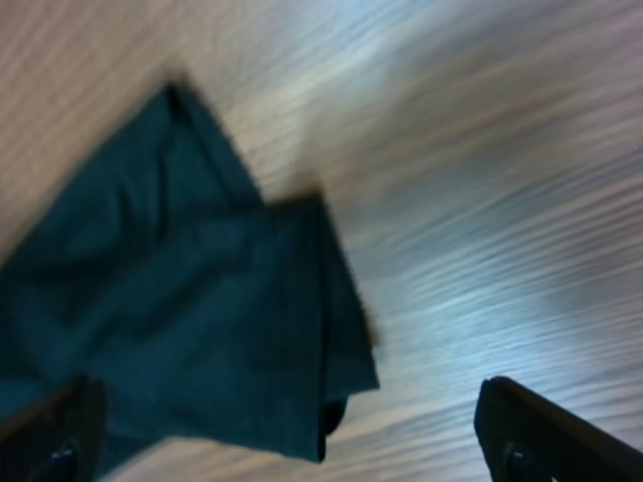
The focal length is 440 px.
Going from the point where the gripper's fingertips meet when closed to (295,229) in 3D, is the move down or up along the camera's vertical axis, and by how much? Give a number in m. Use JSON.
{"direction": "up", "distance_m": 0.040}

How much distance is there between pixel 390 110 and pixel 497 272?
0.082 meters

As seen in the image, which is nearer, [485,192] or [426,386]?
[485,192]

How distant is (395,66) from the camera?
16.7 cm

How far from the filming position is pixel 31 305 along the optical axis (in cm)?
25.8

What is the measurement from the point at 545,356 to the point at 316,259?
11.1 centimetres

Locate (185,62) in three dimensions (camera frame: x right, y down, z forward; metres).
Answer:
(-0.059, -0.078, 0.184)

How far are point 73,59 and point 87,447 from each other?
182mm

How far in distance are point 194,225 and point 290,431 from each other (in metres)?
0.130

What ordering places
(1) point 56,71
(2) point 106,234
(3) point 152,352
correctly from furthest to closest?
(3) point 152,352 → (2) point 106,234 → (1) point 56,71

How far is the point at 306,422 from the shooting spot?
0.242 metres

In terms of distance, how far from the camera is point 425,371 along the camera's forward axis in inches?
8.56

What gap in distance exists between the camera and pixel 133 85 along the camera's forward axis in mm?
193

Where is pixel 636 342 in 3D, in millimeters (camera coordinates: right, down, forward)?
(130, 42, 188)

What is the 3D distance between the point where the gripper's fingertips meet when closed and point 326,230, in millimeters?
111

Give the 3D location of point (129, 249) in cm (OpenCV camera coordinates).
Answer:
(-10.3, 0.5, 22.5)

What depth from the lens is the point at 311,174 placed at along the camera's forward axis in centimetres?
19.1

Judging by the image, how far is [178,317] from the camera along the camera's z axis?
235 mm

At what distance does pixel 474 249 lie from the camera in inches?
7.40

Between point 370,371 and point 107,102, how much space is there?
0.184 metres

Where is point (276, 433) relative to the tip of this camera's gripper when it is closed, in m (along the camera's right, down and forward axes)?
(-0.019, 0.077, 0.156)

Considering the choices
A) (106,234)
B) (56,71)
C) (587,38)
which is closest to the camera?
(587,38)

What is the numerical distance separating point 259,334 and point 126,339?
0.085 meters

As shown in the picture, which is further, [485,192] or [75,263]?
[75,263]

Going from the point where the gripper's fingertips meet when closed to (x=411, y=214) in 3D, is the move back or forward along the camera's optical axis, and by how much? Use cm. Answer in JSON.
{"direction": "forward", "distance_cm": 9.3}

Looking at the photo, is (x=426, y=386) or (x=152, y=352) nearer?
(x=426, y=386)

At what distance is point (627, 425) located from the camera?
0.670ft
